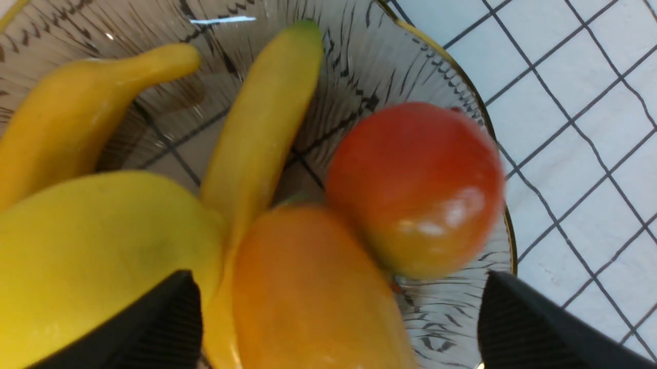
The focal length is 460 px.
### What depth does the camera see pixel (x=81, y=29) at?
about 8.6in

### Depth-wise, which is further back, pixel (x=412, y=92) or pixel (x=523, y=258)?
pixel (x=523, y=258)

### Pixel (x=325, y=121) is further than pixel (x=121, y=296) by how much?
about 4.6in

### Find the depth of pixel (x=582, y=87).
about 11.7in

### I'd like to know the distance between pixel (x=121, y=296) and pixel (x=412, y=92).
about 6.5in

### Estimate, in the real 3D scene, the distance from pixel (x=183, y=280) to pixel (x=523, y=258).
about 8.7in

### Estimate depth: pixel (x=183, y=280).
about 4.3in

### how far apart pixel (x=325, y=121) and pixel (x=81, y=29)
about 4.9in

